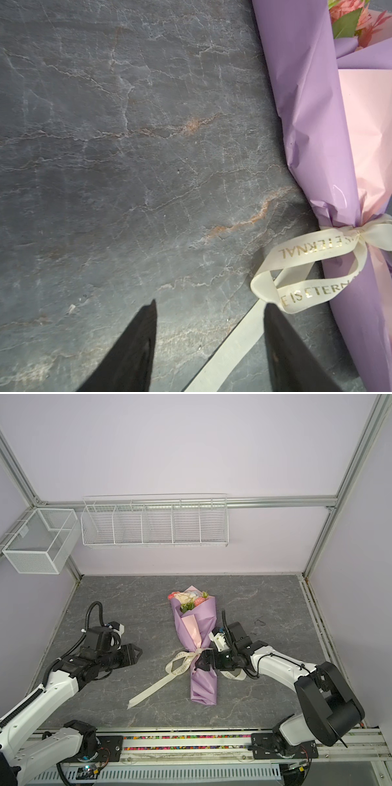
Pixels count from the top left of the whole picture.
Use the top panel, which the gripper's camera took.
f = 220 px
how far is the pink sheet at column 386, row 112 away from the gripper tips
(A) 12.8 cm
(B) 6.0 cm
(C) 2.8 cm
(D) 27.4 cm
D
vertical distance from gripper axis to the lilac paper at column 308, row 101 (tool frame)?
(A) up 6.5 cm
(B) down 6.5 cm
A
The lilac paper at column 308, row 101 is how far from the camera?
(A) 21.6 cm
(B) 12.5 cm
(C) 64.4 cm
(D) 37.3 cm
A
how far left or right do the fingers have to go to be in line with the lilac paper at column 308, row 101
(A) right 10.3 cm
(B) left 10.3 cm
A
